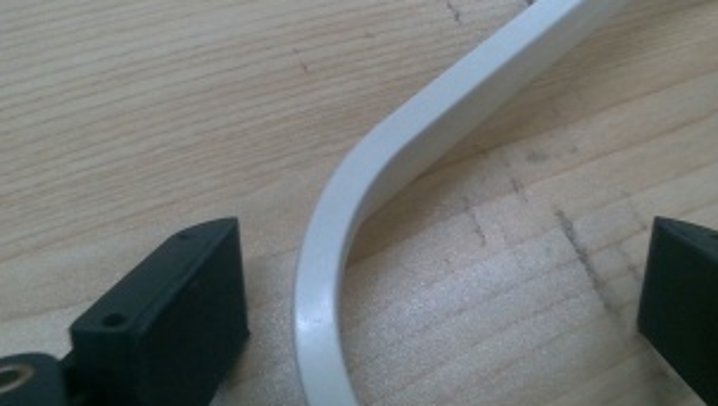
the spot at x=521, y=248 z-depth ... 11 cm.
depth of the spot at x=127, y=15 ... 14 cm.
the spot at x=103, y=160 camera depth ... 12 cm.
